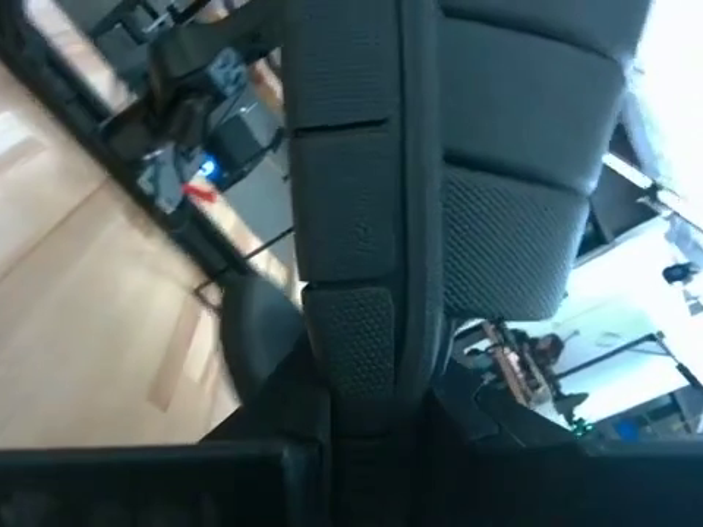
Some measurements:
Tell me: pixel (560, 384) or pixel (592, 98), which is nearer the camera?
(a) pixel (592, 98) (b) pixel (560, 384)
a
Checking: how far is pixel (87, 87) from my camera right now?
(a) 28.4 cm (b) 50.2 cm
b
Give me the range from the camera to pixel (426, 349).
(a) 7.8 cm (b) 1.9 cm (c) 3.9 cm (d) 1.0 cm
a
